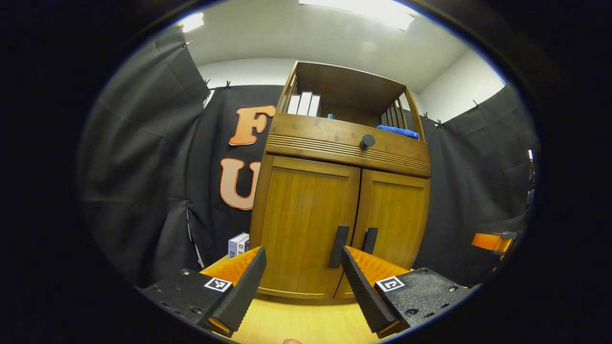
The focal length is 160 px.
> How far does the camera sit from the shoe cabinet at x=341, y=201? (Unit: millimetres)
395
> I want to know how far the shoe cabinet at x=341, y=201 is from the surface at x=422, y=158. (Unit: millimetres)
326
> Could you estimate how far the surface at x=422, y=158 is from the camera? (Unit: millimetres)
412
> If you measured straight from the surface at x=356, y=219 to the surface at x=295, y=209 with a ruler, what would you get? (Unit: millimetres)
169
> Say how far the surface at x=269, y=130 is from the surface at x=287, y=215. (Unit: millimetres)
267
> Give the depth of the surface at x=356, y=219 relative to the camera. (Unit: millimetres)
393
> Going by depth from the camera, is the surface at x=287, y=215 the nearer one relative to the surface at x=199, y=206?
yes
